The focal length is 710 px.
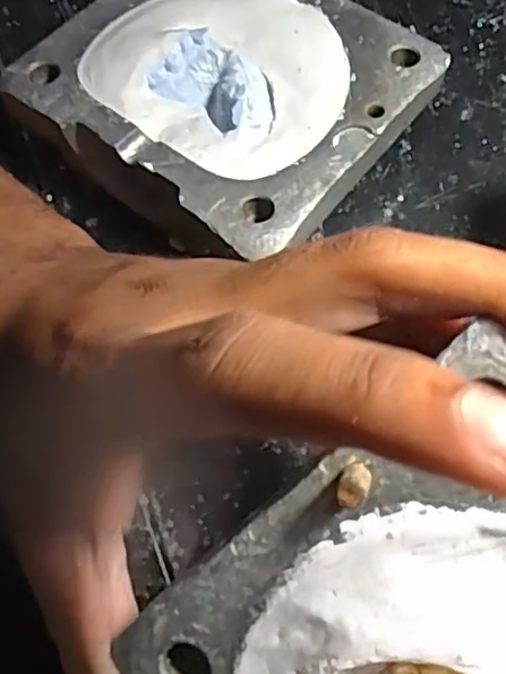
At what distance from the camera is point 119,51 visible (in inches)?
10.12

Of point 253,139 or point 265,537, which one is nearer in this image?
point 265,537

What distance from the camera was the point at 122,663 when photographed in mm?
173

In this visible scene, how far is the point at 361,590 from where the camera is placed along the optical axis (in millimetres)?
150

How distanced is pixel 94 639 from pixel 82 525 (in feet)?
0.08

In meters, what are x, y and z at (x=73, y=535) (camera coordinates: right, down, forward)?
(-0.041, 0.045, 0.173)

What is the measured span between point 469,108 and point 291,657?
0.759 feet

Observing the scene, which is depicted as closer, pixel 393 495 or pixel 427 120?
pixel 393 495

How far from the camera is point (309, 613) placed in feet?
0.51

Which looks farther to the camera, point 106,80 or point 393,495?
point 106,80

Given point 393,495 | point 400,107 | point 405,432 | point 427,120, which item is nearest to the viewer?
point 405,432

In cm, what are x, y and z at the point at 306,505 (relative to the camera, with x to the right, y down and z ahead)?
(1.1, 3.4, 15.1)

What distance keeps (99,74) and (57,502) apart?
157 millimetres

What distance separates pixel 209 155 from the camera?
23.9 centimetres

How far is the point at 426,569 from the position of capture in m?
0.15

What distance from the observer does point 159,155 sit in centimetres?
23.9

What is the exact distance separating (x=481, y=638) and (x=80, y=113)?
20.3 cm

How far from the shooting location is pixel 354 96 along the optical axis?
246mm

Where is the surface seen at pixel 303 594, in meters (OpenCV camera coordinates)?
(0.011, 0.053, 0.154)

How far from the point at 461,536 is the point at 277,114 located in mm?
161

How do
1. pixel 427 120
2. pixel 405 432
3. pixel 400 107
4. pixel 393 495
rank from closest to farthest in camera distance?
pixel 405 432
pixel 393 495
pixel 400 107
pixel 427 120

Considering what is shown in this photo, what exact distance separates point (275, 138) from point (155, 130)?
0.04 metres

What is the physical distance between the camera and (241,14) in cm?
26.6
